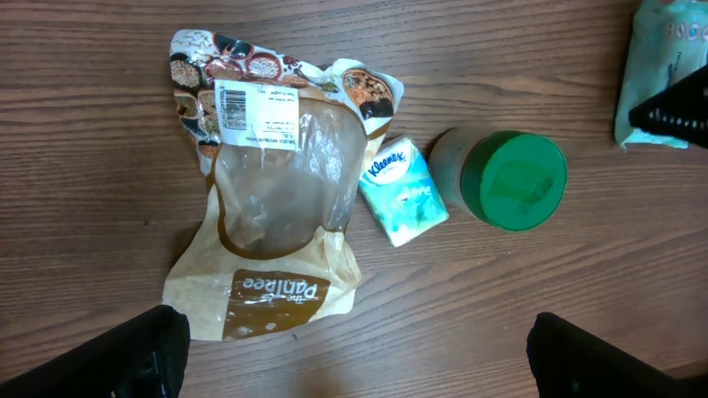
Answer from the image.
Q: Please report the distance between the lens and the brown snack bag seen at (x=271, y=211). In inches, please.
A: 10.2
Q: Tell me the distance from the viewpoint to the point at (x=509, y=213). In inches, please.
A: 9.3
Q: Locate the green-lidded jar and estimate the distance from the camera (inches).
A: (x=509, y=181), 9.1 inches
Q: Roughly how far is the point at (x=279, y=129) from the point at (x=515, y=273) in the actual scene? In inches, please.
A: 10.7
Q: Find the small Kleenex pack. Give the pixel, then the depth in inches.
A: (x=404, y=190), 10.9 inches
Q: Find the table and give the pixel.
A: (x=354, y=366)
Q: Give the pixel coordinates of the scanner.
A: Not in frame
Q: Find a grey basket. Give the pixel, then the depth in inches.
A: Not in this picture
